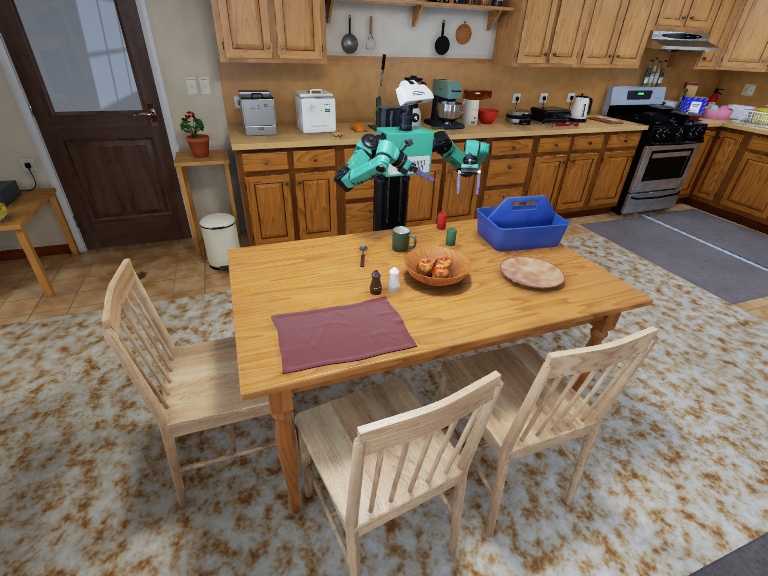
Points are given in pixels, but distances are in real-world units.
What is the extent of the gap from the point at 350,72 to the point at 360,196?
1025mm

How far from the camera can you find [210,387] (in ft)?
4.777

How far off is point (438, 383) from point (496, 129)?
2336mm

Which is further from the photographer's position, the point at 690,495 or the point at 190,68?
the point at 190,68

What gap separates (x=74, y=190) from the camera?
119.25 inches

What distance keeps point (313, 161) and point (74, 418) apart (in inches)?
81.41

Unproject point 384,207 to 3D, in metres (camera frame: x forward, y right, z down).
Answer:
(2.318, 0.003, -0.463)

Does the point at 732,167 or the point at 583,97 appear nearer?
the point at 583,97

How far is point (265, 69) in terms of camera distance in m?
3.045

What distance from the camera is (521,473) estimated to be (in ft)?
5.603

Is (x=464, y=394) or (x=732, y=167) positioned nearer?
(x=464, y=394)

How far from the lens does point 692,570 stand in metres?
1.413

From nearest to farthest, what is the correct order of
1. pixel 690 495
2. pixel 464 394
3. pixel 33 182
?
pixel 464 394 < pixel 690 495 < pixel 33 182

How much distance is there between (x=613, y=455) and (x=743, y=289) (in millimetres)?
2267

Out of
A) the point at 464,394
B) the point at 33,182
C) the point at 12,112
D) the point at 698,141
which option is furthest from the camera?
the point at 698,141

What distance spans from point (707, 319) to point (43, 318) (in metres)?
4.301

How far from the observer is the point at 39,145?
9.214 feet

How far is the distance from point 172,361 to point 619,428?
6.612 ft

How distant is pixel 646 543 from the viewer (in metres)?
1.485

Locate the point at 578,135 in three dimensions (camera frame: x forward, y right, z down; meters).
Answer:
(3.646, 1.759, -1.379)

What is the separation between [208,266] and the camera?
3113 mm

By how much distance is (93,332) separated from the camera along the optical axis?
2.396 metres

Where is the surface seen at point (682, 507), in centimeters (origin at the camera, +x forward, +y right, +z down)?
(160.5, 118.8, 87.4)
